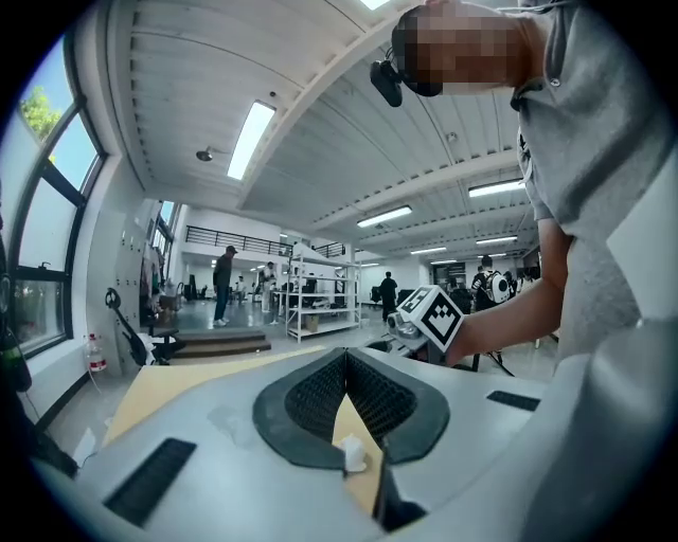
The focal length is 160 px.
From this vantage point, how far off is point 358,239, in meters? 5.020 m
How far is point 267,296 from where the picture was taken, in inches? 183.0 in
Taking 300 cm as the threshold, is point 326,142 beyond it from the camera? No
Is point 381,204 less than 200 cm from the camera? No
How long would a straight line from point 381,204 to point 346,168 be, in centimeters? 124.9 cm
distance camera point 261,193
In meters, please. 2.669 m
